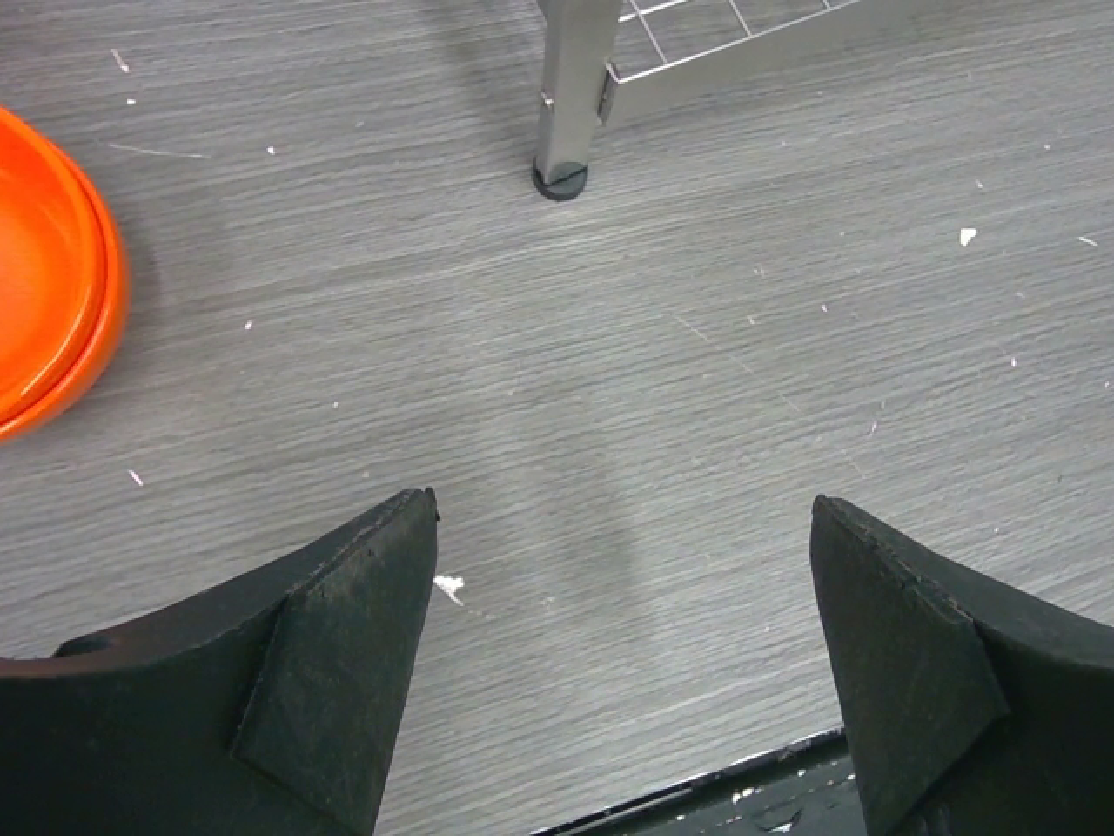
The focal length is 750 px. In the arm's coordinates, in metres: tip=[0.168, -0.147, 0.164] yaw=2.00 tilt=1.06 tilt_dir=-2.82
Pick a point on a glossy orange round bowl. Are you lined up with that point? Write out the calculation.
Glossy orange round bowl: pixel (0, 248)
Where the gripper would land if lowered vertically: (554, 534)
Offset right in the picture ≈ -0.186 m
Offset up in the picture ≈ 0.089 m
Picture right, in the arm's axes = (cos(yaw), sin(yaw)) = (cos(2.00), sin(2.00)) = (-0.416, 0.909)
Picture up, in the arm's axes = (-sin(yaw), cos(yaw)) = (-0.909, -0.416)
Move = offset right * picture right + offset up * picture up = -0.186 * (-0.416, 0.909) + 0.089 * (-0.909, -0.416) = (-0.004, -0.206) m
New position = tip + move = (0.168, -0.147) + (-0.004, -0.206) = (0.164, -0.353) m
Distance to move = sqrt((-0.004)^2 + (-0.206)^2) = 0.206 m
Lined up (within 0.02 m)? 0.206 >= 0.02, so no
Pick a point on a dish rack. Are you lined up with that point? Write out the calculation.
Dish rack: pixel (641, 77)
Where the gripper would land if lowered vertically: (554, 534)
Offset right in the picture ≈ 0.019 m
Offset up in the picture ≈ 0.149 m
Picture right, in the arm's axes = (cos(yaw), sin(yaw)) = (cos(2.00), sin(2.00)) = (-0.416, 0.909)
Picture up, in the arm's axes = (-sin(yaw), cos(yaw)) = (-0.909, -0.416)
Move = offset right * picture right + offset up * picture up = 0.019 * (-0.416, 0.909) + 0.149 * (-0.909, -0.416) = (-0.143, -0.045) m
New position = tip + move = (0.168, -0.147) + (-0.143, -0.045) = (0.025, -0.192) m
Distance to move = sqrt((-0.143)^2 + (-0.045)^2) = 0.150 m
Lined up (within 0.02 m)? 0.150 >= 0.02, so no
